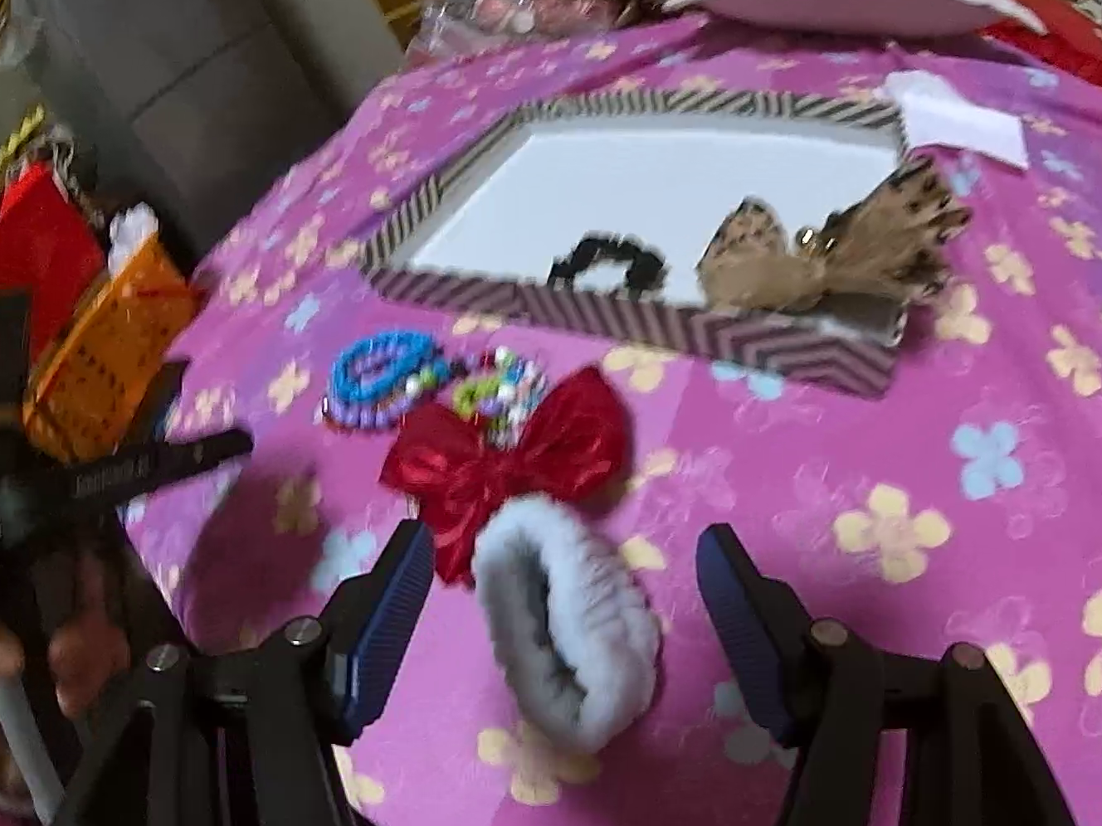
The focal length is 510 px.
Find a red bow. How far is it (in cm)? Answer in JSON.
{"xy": [572, 447], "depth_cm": 19.7}
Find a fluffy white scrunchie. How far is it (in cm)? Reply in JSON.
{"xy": [576, 634], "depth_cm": 13.6}
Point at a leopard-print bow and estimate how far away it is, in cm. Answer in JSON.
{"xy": [875, 249], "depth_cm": 17.0}
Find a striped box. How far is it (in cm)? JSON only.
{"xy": [843, 346], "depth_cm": 17.4}
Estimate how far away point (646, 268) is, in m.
0.26
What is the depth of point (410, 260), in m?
0.36
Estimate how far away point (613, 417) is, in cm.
20.1
